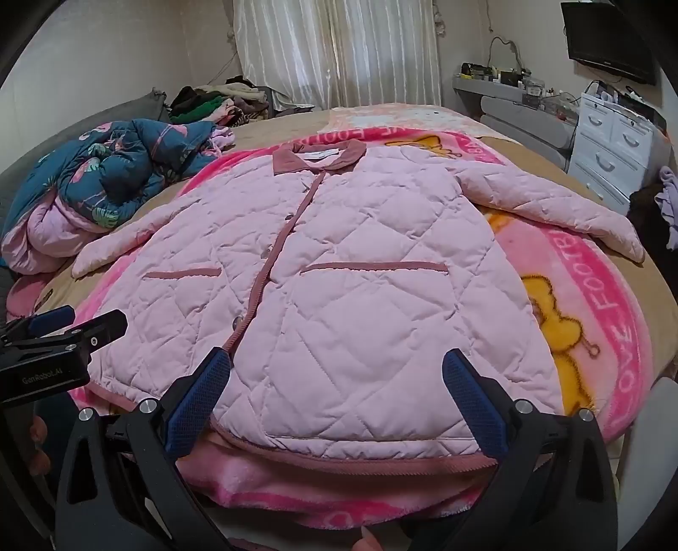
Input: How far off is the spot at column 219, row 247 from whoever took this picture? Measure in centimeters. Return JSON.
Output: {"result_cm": 32.2}
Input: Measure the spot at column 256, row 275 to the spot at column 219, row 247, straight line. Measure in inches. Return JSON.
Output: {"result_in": 3.9}
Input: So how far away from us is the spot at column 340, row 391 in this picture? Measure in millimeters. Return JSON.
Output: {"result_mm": 153}
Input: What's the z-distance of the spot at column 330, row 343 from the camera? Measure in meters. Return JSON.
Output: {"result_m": 0.179}
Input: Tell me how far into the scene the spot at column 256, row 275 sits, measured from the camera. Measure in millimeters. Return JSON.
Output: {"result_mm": 264}
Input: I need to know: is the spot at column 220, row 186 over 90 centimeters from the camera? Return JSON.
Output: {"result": false}
